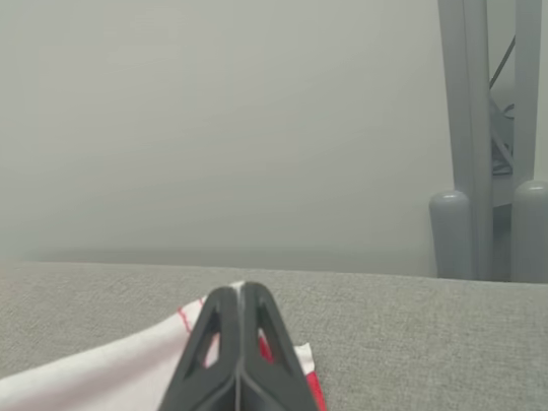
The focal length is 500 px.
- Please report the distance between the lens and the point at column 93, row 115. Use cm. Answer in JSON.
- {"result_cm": 60.5}
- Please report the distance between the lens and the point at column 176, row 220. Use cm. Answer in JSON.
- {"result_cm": 67.5}
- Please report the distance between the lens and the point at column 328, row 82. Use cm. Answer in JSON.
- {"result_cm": 49.3}
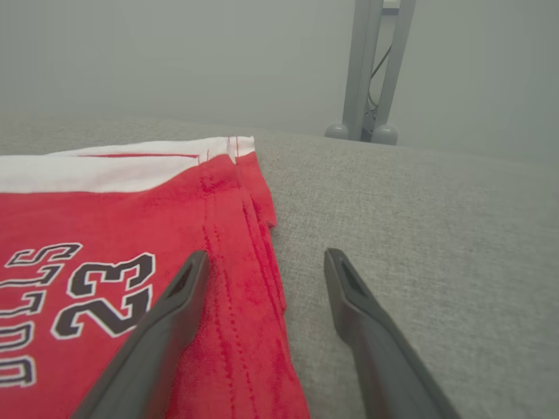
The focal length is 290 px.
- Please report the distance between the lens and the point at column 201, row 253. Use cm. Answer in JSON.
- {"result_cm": 9.8}
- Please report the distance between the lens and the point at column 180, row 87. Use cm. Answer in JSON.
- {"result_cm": 52.8}
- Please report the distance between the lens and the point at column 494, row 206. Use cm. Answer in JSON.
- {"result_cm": 15.5}
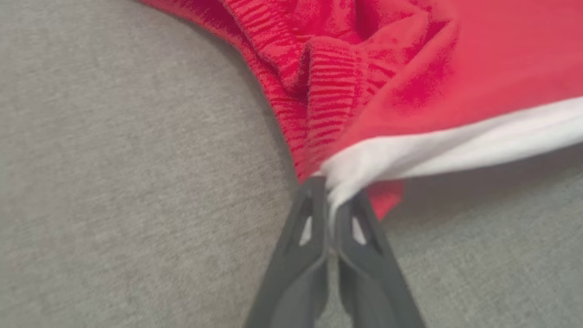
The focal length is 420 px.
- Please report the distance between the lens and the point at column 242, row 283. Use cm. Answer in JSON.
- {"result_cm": 14.6}
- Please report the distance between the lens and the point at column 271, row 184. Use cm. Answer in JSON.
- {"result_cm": 16.6}
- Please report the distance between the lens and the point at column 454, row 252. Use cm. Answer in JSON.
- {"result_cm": 16.2}
